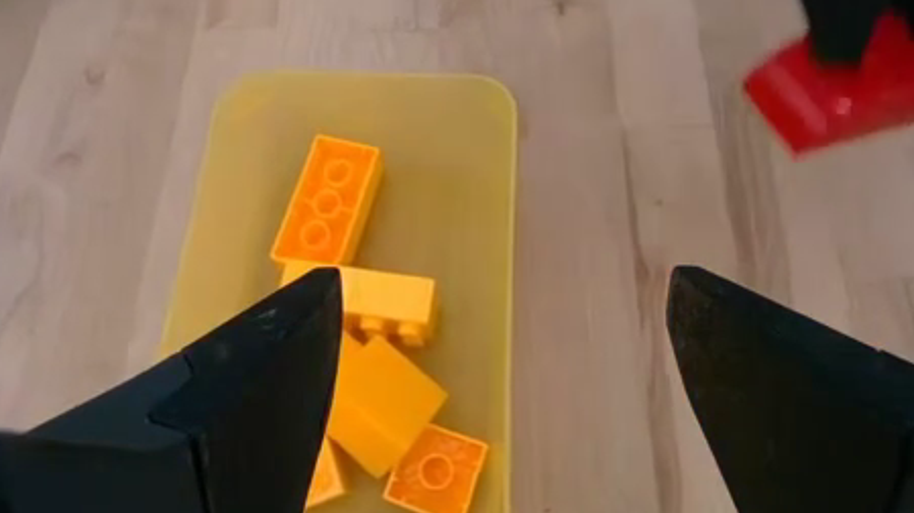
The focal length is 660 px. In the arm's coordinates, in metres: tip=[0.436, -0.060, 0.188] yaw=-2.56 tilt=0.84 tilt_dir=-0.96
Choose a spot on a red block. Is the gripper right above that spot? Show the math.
Red block: at (829, 104)
Going straight down, the gripper lands at: (483, 443)
Gap right in the picture ≈ 0.101 m
Gap up in the picture ≈ 0.079 m
Picture right, in the arm's axes = (cos(yaw), sin(yaw)) = (cos(-2.56), sin(-2.56)) = (-0.836, -0.549)
Picture up, in the arm's axes = (-sin(yaw), cos(yaw)) = (0.549, -0.836)
Move = gap right × picture right + gap up × picture up = 0.101 × (-0.836, -0.549) + 0.079 × (0.549, -0.836) = (-0.041, -0.121) m
Goal = tip + move = (0.436, -0.060) + (-0.041, -0.121) = (0.395, -0.181) m
Distance to move = √((-0.041)² + (-0.121)²) = 0.128 m
Lined up (within 0.02 m)? 0.128 ≥ 0.02, so no
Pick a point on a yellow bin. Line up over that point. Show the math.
Yellow bin: at (434, 119)
Going straight down, the gripper lands at: (483, 443)
Gap right in the picture ≈ -0.018 m
Gap up in the picture ≈ 0.134 m
Picture right, in the arm's axes = (cos(yaw), sin(yaw)) = (cos(-2.56), sin(-2.56)) = (-0.836, -0.549)
Picture up, in the arm's axes = (-sin(yaw), cos(yaw)) = (0.549, -0.836)
Move = gap right × picture right + gap up × picture up = -0.018 × (-0.836, -0.549) + 0.134 × (0.549, -0.836) = (0.089, -0.102) m
Goal = tip + move = (0.436, -0.060) + (0.089, -0.102) = (0.525, -0.162) m
Distance to move = √(0.089² + (-0.102)²) = 0.135 m
Lined up to begin with (within 0.02 m)? 0.135 ≥ 0.02, so no
